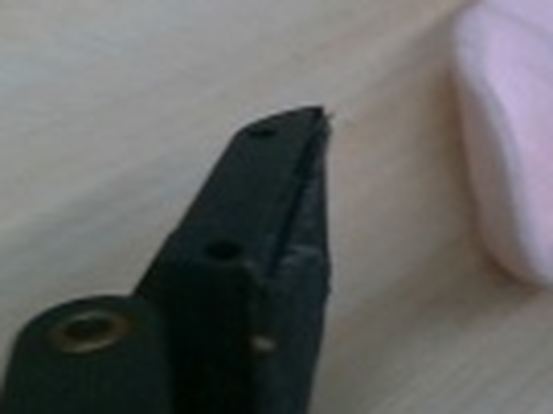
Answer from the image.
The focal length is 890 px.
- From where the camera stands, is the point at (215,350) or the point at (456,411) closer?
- the point at (215,350)
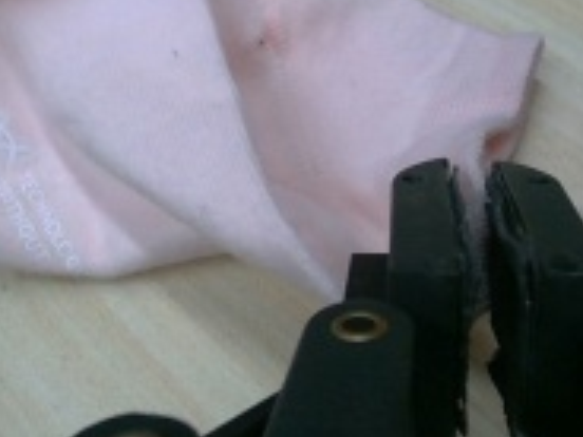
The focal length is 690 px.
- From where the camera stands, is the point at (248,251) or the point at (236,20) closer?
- the point at (248,251)
